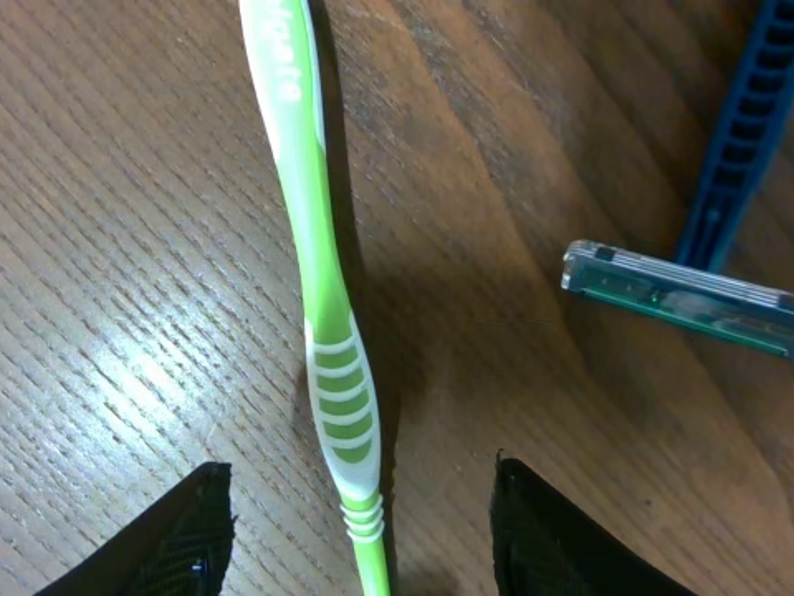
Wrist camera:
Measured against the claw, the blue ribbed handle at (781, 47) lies right.
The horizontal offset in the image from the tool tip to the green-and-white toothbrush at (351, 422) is 0.1 cm to the right.
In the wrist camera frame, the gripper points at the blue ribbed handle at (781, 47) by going up.
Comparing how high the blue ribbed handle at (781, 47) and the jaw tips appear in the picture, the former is higher.
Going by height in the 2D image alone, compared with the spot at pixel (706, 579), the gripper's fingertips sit higher.
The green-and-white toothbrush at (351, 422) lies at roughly 10.7 cm from the camera.
